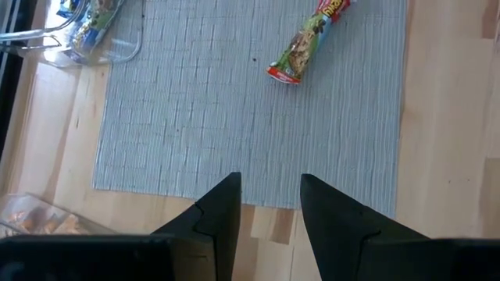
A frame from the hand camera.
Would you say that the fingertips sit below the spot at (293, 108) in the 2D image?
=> yes
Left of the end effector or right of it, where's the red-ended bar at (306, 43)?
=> right
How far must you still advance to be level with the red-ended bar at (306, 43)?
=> 0.204 m
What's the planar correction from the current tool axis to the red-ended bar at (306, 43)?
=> 0.050 m to the right, then 0.064 m up
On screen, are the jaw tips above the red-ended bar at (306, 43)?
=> no
